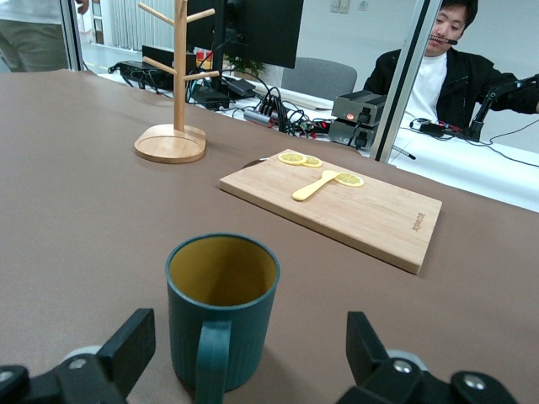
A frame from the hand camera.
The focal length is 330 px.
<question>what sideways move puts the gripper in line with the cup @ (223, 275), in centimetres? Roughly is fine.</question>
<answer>The left/right displacement of the cup @ (223, 275) relative to the tool tip is 3 cm to the left.</answer>
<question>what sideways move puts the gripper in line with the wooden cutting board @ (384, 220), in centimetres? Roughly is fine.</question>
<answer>The left/right displacement of the wooden cutting board @ (384, 220) relative to the tool tip is 18 cm to the right.</answer>
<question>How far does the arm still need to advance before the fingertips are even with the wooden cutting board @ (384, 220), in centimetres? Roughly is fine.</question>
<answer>The forward offset of the wooden cutting board @ (384, 220) from the gripper's fingertips along the tool axis is 34 cm.</answer>
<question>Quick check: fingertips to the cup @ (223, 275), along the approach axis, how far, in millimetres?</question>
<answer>The gripper's remaining advance to be level with the cup @ (223, 275) is 123 mm.</answer>
